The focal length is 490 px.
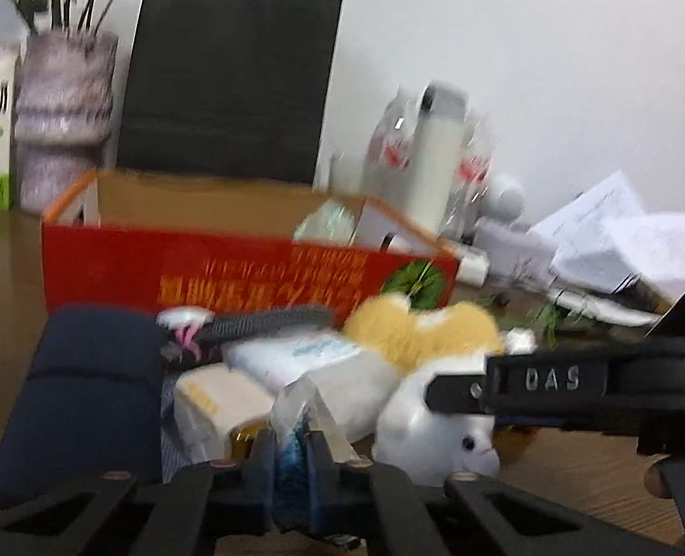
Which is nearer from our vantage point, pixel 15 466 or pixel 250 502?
pixel 250 502

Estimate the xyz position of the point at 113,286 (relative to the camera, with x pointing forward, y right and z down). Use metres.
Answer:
(0.320, -0.162, 0.004)

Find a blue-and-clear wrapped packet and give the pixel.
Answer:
(296, 426)

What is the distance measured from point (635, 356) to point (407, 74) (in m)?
0.695

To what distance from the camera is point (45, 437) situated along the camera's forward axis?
6.41 inches

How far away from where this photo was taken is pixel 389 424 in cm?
21.7

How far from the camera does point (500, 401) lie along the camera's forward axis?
149 millimetres

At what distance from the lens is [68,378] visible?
0.192m

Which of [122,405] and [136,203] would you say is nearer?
[122,405]

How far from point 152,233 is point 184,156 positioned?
0.986 feet

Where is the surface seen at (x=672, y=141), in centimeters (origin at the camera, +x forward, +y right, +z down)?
(89.0, 75.2, -32.2)

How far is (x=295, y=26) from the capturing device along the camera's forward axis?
55.8 centimetres

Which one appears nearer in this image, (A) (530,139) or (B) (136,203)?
(B) (136,203)

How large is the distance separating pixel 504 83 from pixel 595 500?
0.708 meters

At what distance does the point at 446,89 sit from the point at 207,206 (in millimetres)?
342

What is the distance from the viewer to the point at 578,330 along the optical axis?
1.636ft

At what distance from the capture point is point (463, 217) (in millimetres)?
795

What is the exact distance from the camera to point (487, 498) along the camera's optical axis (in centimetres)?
8.3
